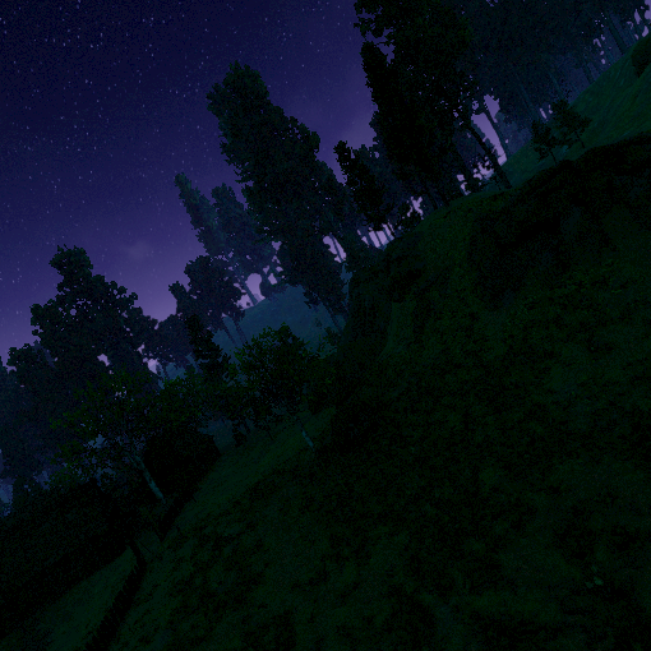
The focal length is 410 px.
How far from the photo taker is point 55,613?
36.0m

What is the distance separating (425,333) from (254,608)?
23.1 meters

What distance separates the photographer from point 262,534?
2506 cm

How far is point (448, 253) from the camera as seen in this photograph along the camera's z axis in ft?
111

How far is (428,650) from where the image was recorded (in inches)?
467

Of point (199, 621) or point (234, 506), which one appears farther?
point (234, 506)

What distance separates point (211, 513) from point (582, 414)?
3036cm

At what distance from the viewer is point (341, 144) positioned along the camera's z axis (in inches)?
2156

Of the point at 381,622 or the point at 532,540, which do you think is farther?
the point at 381,622

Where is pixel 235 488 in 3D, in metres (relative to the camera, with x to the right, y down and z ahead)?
(-8.65, 15.66, 38.58)

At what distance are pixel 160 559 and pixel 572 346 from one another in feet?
105

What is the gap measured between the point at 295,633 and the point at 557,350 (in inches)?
705

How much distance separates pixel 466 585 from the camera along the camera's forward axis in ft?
42.5

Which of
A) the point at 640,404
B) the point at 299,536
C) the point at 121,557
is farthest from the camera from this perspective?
the point at 121,557

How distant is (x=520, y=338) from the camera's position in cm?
2382

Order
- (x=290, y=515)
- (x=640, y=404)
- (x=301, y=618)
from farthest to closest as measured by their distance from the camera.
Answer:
(x=290, y=515) > (x=301, y=618) > (x=640, y=404)

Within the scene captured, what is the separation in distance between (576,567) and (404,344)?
25836 mm

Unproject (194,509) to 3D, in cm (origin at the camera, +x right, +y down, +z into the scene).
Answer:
(-1278, 1804, 3910)

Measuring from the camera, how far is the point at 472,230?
107 ft

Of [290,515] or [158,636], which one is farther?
[290,515]

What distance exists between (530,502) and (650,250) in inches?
591

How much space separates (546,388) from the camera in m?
18.9

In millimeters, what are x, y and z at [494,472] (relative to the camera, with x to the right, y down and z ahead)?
(6950, 6080, 16682)
